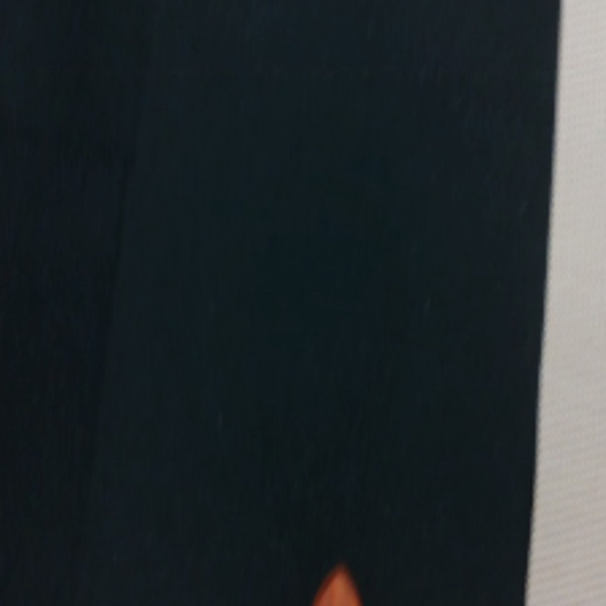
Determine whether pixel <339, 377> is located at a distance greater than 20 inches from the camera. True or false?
False
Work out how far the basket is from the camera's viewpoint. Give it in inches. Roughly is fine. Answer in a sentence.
No basket in view, so I can't say.
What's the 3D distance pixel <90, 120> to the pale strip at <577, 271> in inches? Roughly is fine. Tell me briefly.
Estimated: 7 inches.
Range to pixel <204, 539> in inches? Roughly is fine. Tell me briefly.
9 inches from the camera.
